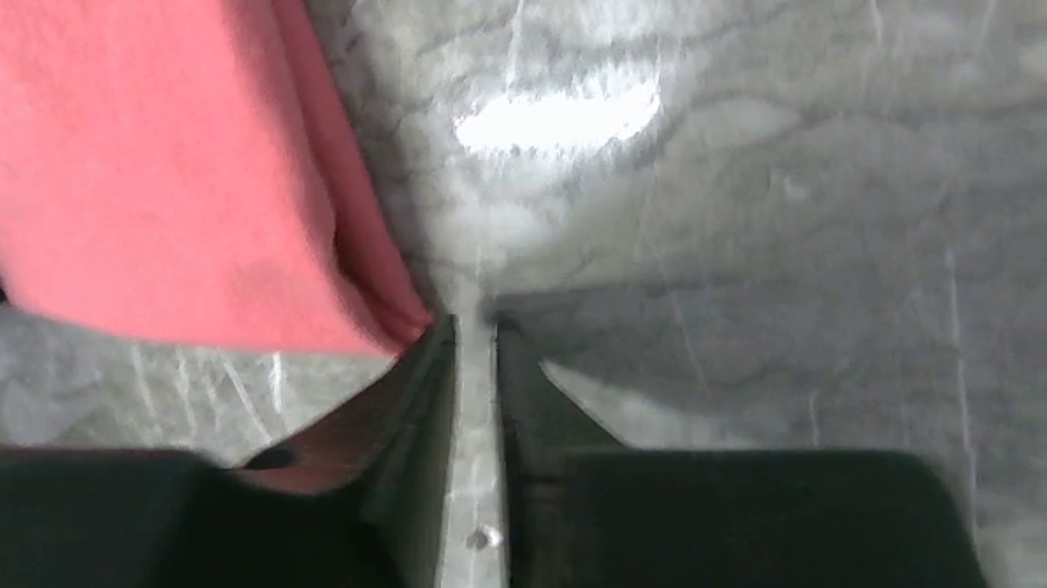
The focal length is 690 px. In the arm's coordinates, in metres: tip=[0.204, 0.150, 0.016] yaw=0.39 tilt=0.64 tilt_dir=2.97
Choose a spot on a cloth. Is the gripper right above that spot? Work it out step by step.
Cloth: pixel (143, 158)
Going straight down, the gripper lands at: (488, 319)
Error right in the image ≈ -0.085 m
Error up in the image ≈ 0.027 m
Image right, in the arm's axes = (cos(yaw), sin(yaw)) = (cos(0.39), sin(0.39)) = (0.925, 0.380)
Image up, in the arm's axes = (-sin(yaw), cos(yaw)) = (-0.380, 0.925)
Move = error right × image right + error up × image up = -0.085 × (0.925, 0.380) + 0.027 × (-0.380, 0.925) = (-0.089, -0.007) m
New position = tip + move = (0.204, 0.150) + (-0.089, -0.007) = (0.115, 0.143) m
Distance to move = √((-0.089)² + (-0.007)²) = 0.089 m
Lined up (within 0.02 m)? 0.089 ≥ 0.02, so no
